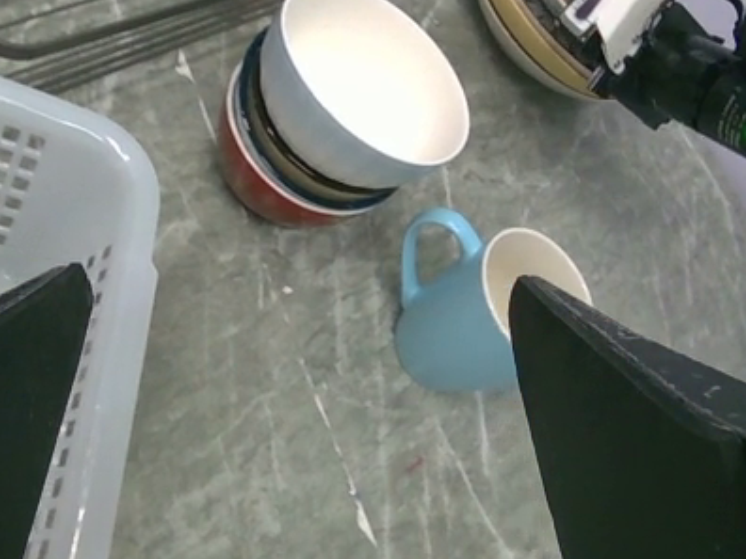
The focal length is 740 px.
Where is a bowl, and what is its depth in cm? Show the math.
Location: (362, 95)
Opposite edges: (275, 23), (447, 161)
Apparent size = sqrt((447 - 275)^2 + (161 - 23)^2) = 221 px
Actual size: about 11.2 cm
Depth = focal length * actual size / apparent size = 740 * 11.2 / 221 = 37.5 cm
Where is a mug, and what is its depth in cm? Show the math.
Location: (451, 330)
Opposite edges: (487, 390), (499, 233)
Apparent size = sqrt((499 - 487)^2 + (390 - 233)^2) = 157 px
Actual size: about 9.4 cm
Depth = focal length * actual size / apparent size = 740 * 9.4 / 157 = 44.3 cm
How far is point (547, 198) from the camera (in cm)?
62.0
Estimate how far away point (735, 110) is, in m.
0.449
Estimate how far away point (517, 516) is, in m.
0.465
